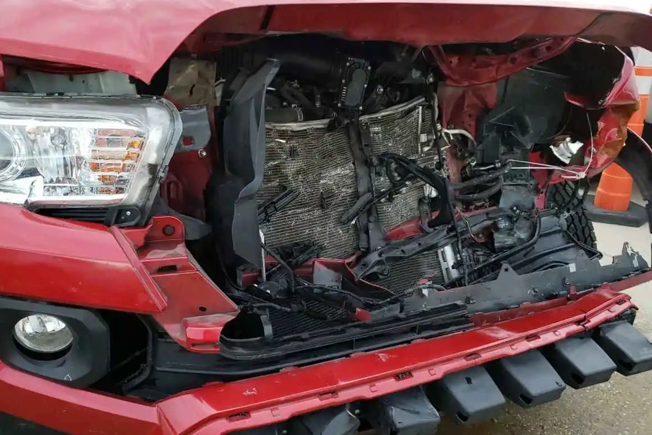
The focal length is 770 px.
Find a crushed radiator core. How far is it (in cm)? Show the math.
Pixel: (337, 176)
Opposite edges: (260, 226), (429, 125)
Apparent span = √((429 - 260)² + (226 - 125)²) = 197 px
Physical span ≈ 47.2 cm
Depth = focal length · physical span / apparent span = 770 · 47.2 / 197 = 184.5 cm
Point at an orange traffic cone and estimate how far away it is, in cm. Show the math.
Pixel: (615, 200)
Opposite edges: (606, 168), (623, 225)
Apparent span = √((623 - 606)² + (225 - 168)²) = 59 px
Physical span ≈ 27.6 cm
Depth = focal length · physical span / apparent span = 770 · 27.6 / 59 = 360.2 cm
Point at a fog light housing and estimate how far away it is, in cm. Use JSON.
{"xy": [50, 339], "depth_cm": 134.8}
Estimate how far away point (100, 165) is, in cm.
130.7
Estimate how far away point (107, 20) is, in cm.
126.3
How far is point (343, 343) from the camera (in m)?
1.530
